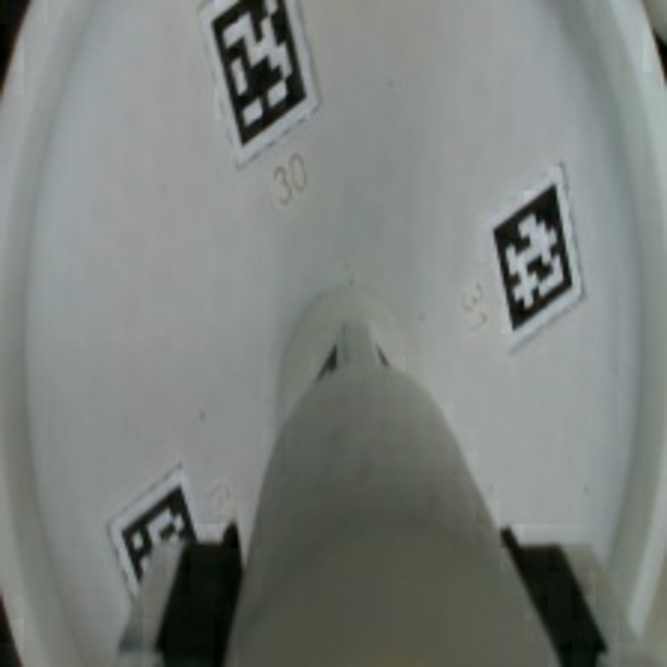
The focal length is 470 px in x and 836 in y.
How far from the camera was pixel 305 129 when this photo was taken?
0.434 ft

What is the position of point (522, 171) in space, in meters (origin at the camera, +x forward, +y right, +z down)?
(0.139, 0.054, -0.026)

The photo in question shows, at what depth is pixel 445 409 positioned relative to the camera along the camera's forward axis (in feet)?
0.482

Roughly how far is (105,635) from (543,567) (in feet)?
0.427

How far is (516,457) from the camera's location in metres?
0.151

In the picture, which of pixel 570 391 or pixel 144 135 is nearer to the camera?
pixel 144 135

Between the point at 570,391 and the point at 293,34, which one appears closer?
the point at 293,34

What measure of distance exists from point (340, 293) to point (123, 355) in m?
0.064

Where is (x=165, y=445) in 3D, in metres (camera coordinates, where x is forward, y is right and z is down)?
(0.141, -0.052, 0.020)

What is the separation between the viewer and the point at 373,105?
0.133m

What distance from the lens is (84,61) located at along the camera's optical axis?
12.4 centimetres

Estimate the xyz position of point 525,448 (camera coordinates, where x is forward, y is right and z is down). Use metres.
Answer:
(0.150, 0.060, 0.022)

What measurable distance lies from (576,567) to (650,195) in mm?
89

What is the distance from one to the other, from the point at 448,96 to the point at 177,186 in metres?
0.078

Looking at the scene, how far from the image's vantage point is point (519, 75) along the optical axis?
135mm

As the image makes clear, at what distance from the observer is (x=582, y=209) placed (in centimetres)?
14.2

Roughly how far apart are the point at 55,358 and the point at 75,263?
0.056 ft

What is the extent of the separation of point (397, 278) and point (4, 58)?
0.374 feet

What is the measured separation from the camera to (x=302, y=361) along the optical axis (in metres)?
0.136

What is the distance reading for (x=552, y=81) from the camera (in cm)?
13.6
